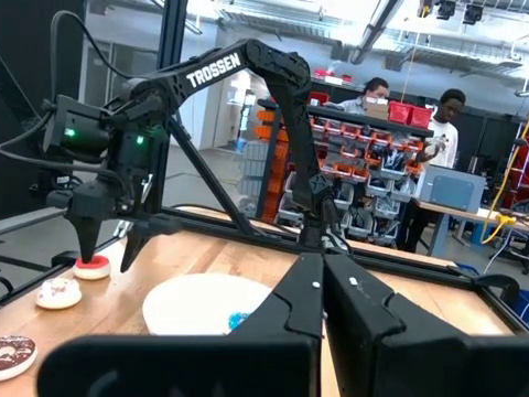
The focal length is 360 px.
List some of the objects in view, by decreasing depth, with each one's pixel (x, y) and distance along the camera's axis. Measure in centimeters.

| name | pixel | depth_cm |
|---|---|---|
| red plastic bin | [399, 113] | 221.5 |
| red plastic bin | [420, 117] | 221.3 |
| blue-gray box | [439, 185] | 215.0 |
| white round plate | [186, 304] | 47.8 |
| white frosted donut | [56, 293] | 43.6 |

